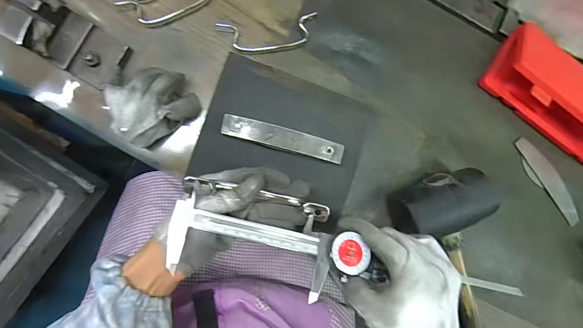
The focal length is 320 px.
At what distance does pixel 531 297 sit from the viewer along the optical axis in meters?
0.483

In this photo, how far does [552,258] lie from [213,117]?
1.780 feet

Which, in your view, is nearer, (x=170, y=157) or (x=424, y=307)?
(x=424, y=307)

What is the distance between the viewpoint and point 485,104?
0.465 meters

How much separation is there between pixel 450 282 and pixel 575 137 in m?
0.371

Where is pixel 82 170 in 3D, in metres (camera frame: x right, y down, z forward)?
(-0.411, 0.012, 0.609)

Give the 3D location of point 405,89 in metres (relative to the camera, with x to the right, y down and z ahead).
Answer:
(0.161, -0.106, 0.455)

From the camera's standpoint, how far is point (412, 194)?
0.399 meters

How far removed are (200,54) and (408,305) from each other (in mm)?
359

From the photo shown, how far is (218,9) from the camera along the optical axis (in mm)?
407

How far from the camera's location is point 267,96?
0.410m

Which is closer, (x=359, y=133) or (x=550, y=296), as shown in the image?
(x=359, y=133)

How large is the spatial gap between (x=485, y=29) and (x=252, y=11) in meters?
0.332

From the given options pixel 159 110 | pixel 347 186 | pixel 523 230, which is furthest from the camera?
pixel 523 230

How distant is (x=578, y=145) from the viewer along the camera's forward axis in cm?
47.9

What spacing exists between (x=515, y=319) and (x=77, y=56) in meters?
0.695

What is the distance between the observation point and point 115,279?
0.871 ft

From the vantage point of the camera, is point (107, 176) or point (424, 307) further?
point (107, 176)

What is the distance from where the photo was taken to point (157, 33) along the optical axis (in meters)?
0.394

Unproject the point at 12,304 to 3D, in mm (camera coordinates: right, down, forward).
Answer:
(-537, 270, 591)

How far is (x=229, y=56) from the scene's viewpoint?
404mm

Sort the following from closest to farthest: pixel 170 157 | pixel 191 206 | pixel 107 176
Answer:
1. pixel 191 206
2. pixel 170 157
3. pixel 107 176

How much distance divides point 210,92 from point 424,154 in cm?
30.5
